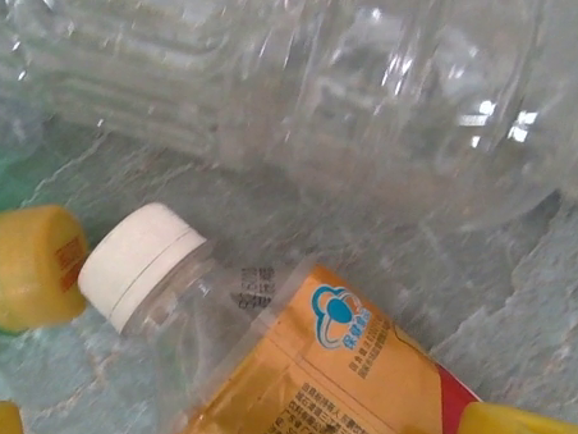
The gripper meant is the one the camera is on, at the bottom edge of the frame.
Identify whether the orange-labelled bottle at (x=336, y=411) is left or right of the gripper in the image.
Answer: Right
